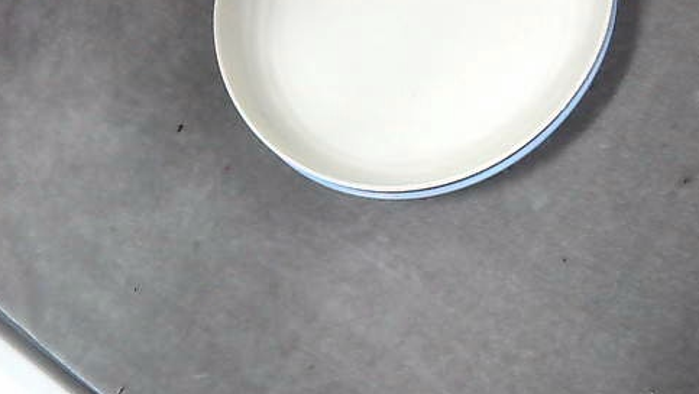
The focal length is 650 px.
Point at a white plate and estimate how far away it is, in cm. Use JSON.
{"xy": [395, 64], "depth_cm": 35.1}
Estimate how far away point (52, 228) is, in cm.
39.8
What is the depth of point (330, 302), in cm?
34.2
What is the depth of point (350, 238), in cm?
34.7
